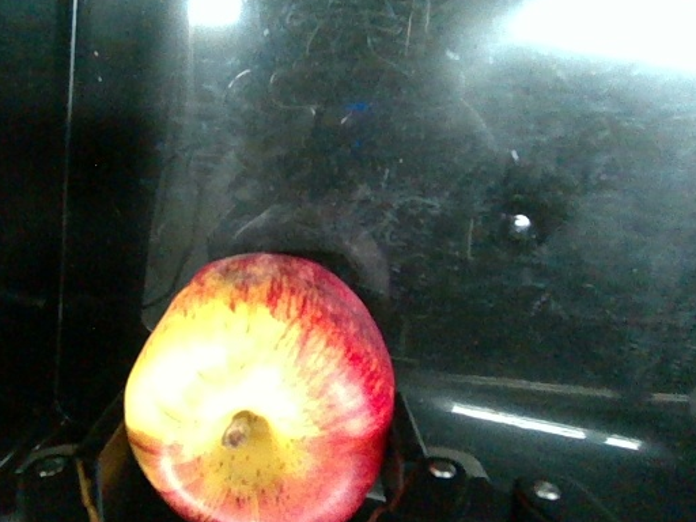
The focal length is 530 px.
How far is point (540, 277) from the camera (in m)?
0.164
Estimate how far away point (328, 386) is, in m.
0.120
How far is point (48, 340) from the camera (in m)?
0.193
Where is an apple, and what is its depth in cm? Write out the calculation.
Location: (258, 389)
Edge pixels: (149, 336), (380, 462)
Size in the image = √((380 − 149)² + (462 − 336)²) = 263 px
Actual size ≈ 6.3 cm
Distance = focal length × actual size / size in the image = 530 × 6.3 / 263 = 12.7 cm
